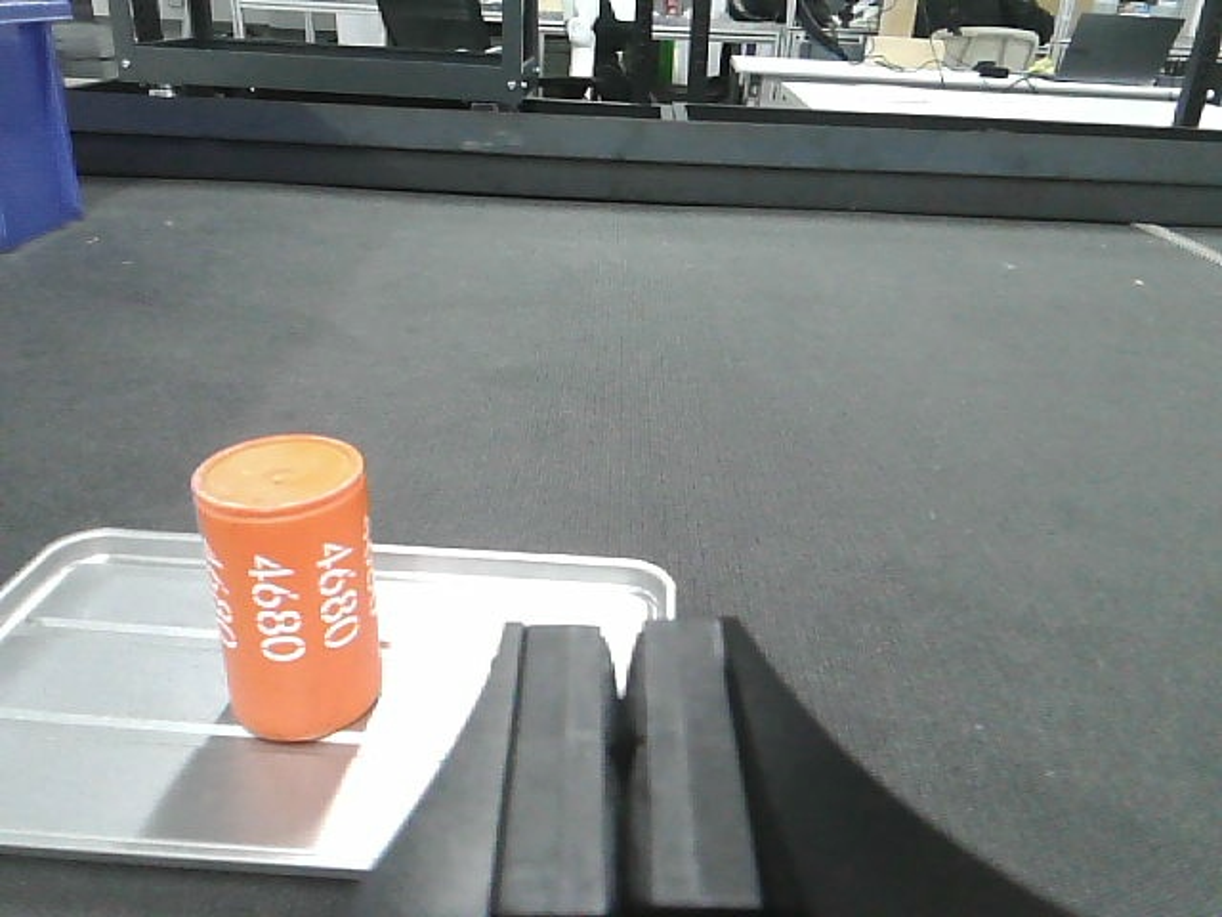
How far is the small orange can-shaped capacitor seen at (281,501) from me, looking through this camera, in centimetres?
From the lens, the small orange can-shaped capacitor seen at (281,501) is about 26.1 centimetres away.

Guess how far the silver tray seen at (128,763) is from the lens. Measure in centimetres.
The silver tray seen at (128,763) lies at roughly 27.8 centimetres from the camera.

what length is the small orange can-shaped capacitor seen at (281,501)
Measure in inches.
Measured along its longest side, the small orange can-shaped capacitor seen at (281,501) is about 3.6 inches.

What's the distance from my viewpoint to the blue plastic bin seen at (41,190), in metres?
The camera sees the blue plastic bin seen at (41,190) at a depth of 0.740 metres.

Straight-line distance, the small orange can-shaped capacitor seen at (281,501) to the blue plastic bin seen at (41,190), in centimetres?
Between the small orange can-shaped capacitor seen at (281,501) and the blue plastic bin seen at (41,190), the distance is 62.7 centimetres.

